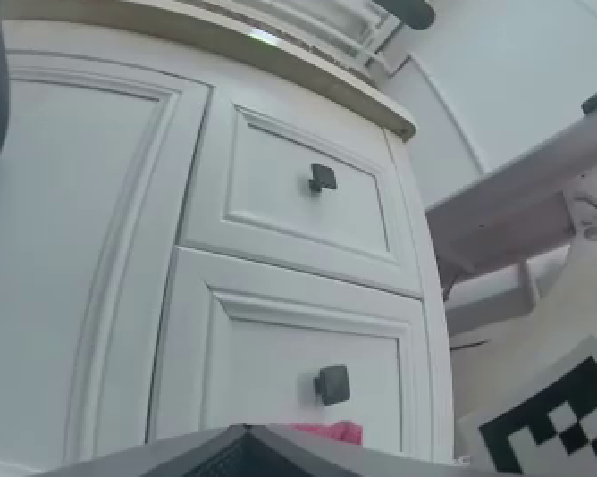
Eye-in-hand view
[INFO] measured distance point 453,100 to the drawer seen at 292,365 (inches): 72
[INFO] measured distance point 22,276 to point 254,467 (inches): 7
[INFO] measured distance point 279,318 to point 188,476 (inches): 6
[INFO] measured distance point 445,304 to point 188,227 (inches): 50
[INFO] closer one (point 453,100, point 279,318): point 279,318
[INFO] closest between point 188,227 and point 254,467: point 254,467
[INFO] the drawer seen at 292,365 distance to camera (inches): 8
